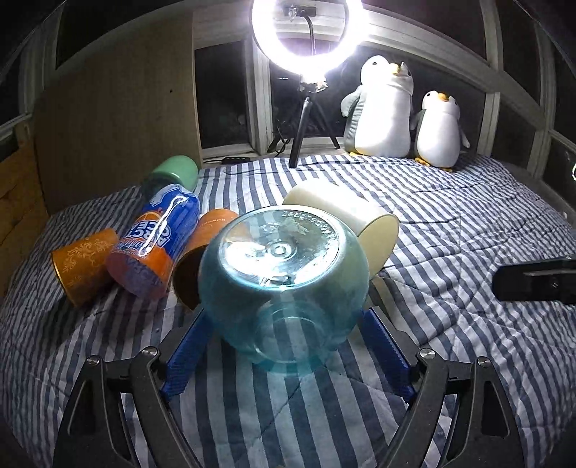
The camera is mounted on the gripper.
**How far back is the spot at (160, 202) relative to the spot at (416, 370), as seen by the camera?
A. 255 mm
B. 140 mm**
B.

**The spot at (325, 139) vs the spot at (147, 106), which is nearer the lens?
A. the spot at (325, 139)
B. the spot at (147, 106)**
B.

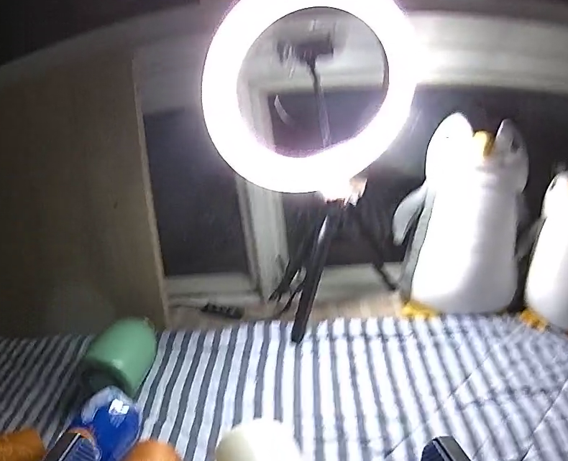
**The spot at (166, 424) vs the spot at (511, 286), which is nearer the lens?
A. the spot at (511, 286)
B. the spot at (166, 424)**
B.

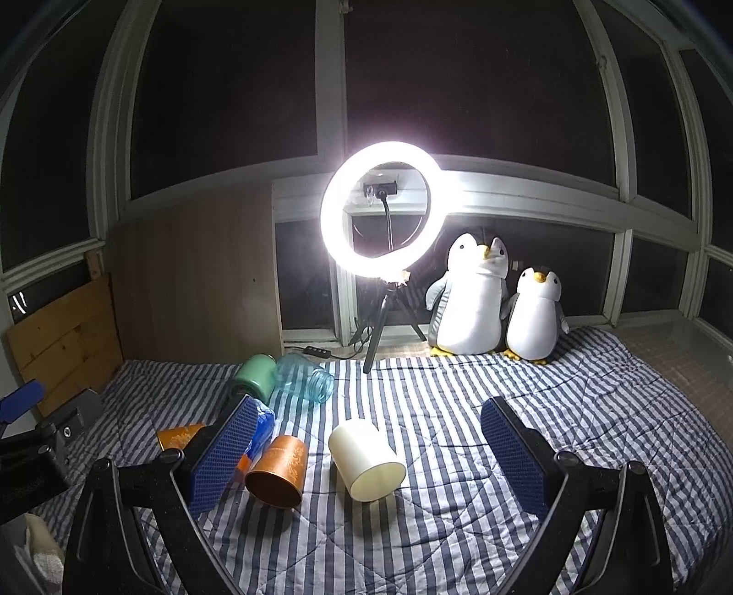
**The spot at (269, 322) vs the spot at (417, 523), which is nearer the lens?
A. the spot at (269, 322)
B. the spot at (417, 523)**
B.

